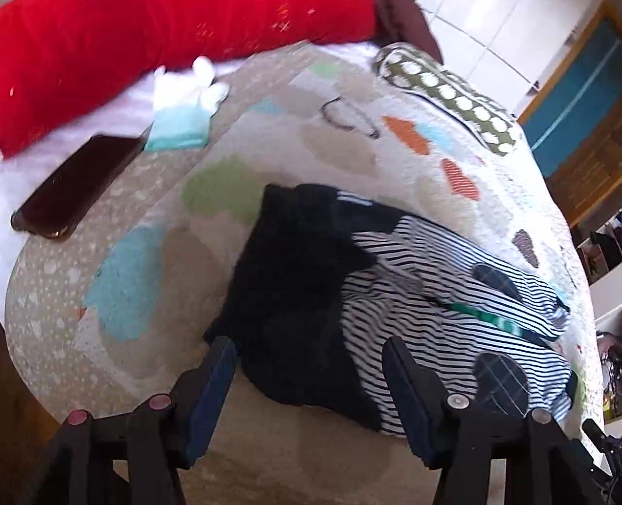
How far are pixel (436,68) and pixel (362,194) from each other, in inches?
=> 21.1
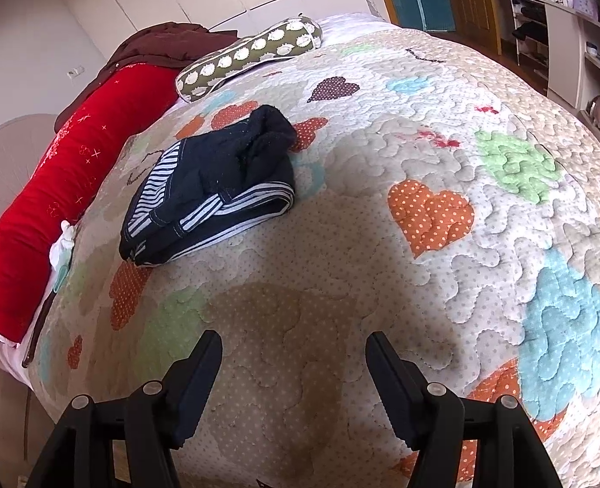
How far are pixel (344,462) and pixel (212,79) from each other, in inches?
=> 30.2
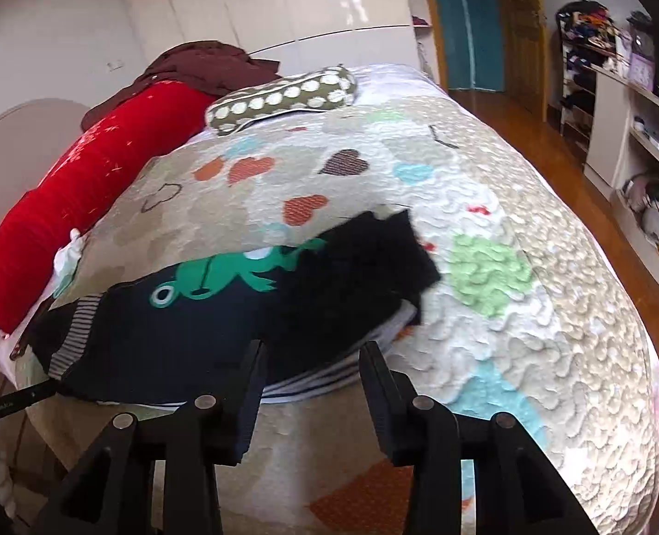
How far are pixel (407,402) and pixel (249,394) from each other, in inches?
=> 1.9
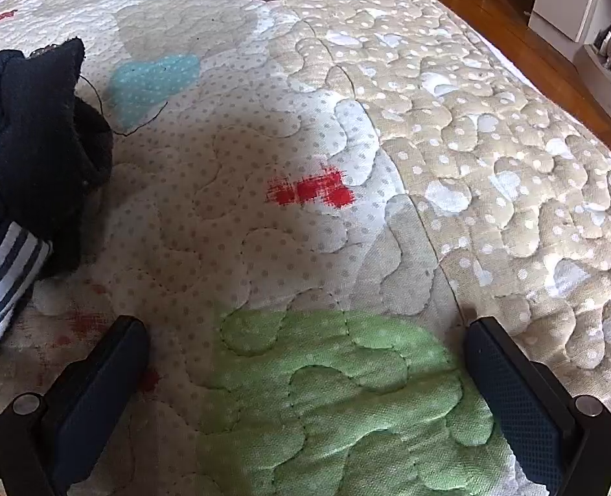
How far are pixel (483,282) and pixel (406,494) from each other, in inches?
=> 2.5
